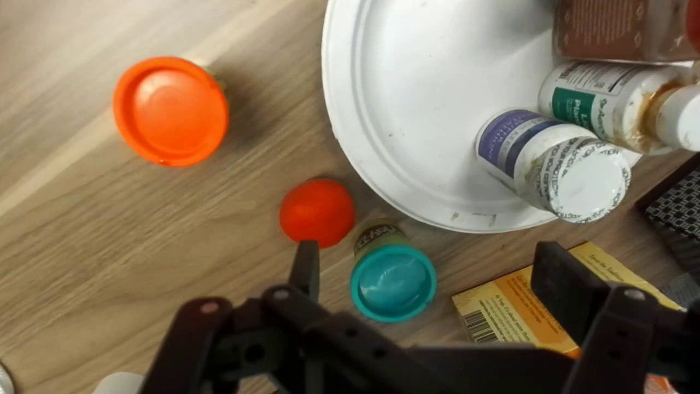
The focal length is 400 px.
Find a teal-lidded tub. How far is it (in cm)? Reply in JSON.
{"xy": [393, 281], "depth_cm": 23.4}
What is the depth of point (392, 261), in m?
0.229
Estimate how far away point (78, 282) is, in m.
0.273
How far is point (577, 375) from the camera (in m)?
0.076
